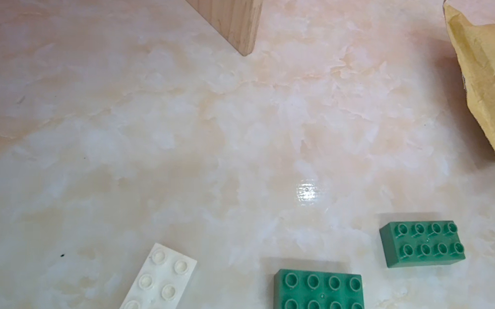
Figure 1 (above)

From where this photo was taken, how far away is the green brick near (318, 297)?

23 cm

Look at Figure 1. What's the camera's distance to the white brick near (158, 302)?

22 cm

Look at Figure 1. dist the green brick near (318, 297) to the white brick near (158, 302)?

11 cm

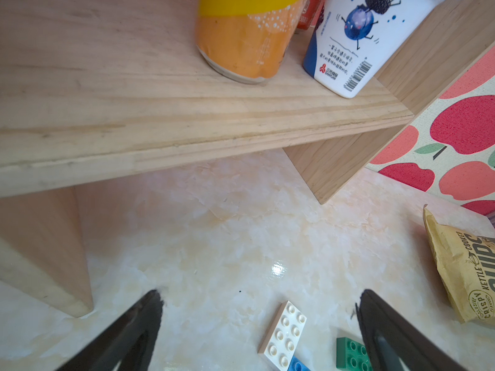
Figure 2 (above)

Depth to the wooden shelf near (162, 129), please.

10 cm

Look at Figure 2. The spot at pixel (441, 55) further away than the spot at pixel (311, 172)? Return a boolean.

false

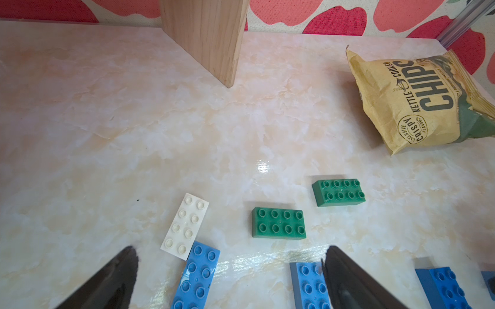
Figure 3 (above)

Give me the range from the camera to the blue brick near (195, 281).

21 cm

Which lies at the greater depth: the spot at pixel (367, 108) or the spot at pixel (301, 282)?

the spot at pixel (367, 108)

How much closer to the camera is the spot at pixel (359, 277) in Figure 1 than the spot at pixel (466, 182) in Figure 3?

13 cm

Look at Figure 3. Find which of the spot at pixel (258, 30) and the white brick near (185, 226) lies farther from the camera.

the spot at pixel (258, 30)

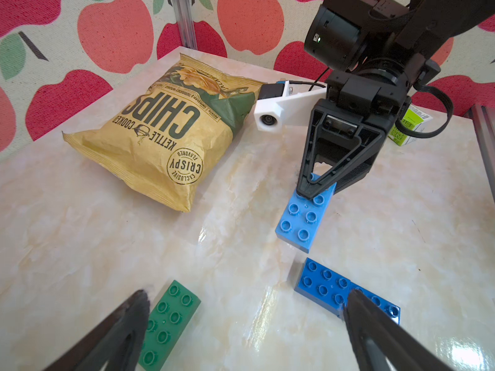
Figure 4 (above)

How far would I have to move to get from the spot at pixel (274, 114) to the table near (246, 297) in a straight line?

19 cm

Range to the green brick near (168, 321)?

20 cm

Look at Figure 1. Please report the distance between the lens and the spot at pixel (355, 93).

35 cm

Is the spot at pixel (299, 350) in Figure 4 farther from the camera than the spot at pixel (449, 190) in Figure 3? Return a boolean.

false

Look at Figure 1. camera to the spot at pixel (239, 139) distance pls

31 cm

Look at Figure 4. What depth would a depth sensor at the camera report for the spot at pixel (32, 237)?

27 cm

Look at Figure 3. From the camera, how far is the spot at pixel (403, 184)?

35 cm

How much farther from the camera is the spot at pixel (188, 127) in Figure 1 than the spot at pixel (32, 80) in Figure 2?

21 cm

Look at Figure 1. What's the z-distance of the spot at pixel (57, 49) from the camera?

33 cm

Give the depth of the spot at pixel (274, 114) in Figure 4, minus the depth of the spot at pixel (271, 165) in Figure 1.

-8 cm

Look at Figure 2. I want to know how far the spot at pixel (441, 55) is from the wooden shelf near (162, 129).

31 cm

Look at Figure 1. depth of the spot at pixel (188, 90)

33 cm

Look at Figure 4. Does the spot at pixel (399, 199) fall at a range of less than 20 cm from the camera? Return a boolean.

false

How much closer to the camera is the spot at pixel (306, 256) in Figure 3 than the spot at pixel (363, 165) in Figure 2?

6 cm

